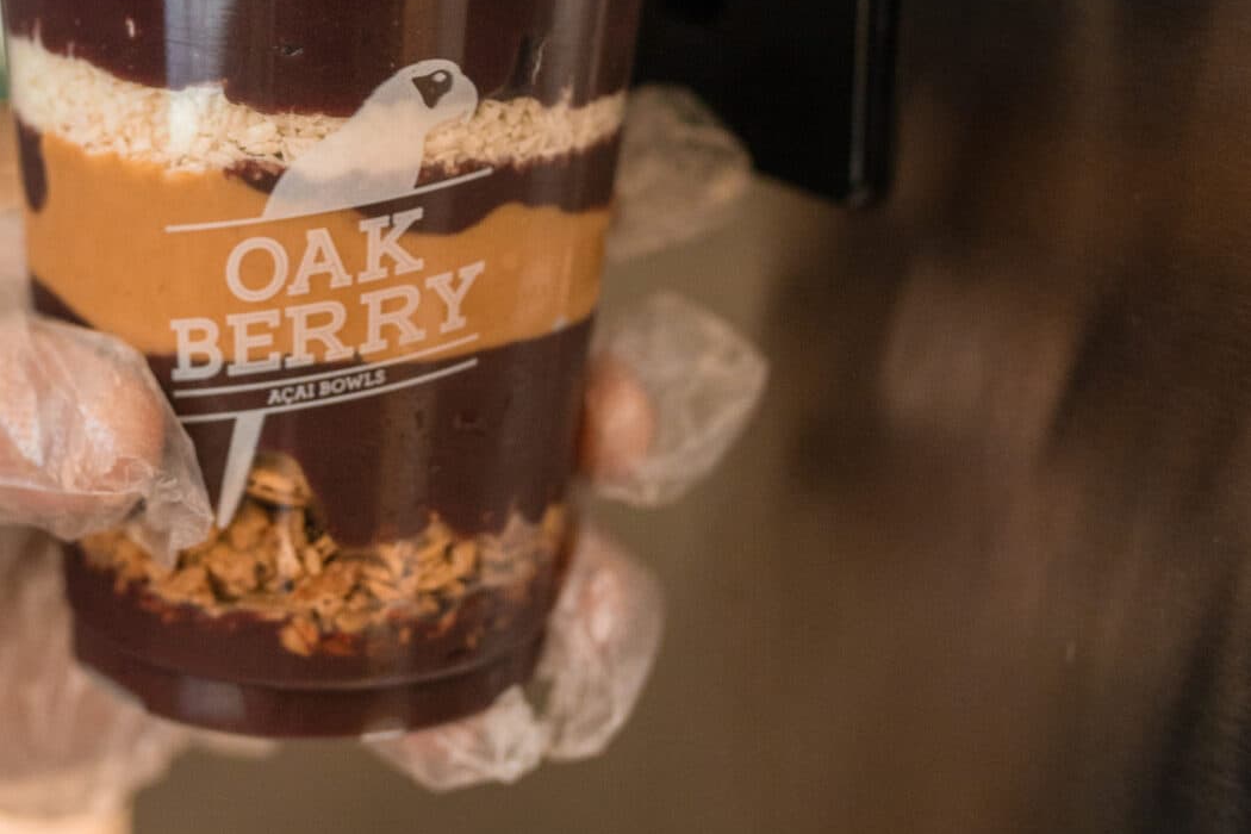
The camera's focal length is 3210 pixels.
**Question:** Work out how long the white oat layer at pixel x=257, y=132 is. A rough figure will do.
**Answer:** I'd guess 3 inches.

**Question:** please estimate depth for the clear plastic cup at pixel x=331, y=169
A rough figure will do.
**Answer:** About 14 inches.

